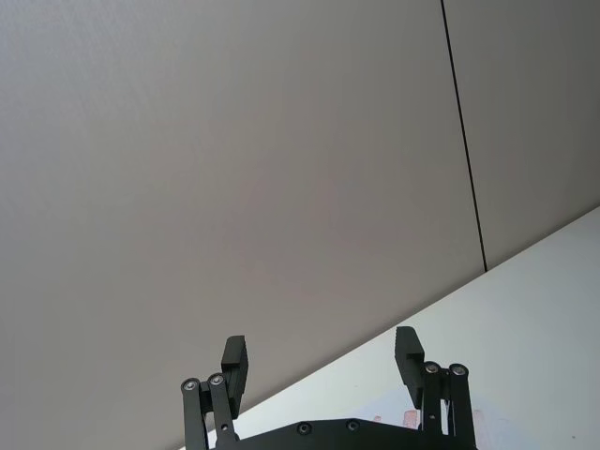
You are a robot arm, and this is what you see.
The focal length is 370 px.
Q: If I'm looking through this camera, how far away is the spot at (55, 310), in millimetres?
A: 334 mm
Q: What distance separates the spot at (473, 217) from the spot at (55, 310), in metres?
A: 0.517 m
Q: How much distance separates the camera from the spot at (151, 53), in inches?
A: 13.1 in
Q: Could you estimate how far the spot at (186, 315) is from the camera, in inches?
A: 15.1 in
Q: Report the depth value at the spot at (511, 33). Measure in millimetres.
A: 499 mm
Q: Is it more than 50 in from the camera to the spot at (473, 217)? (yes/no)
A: no
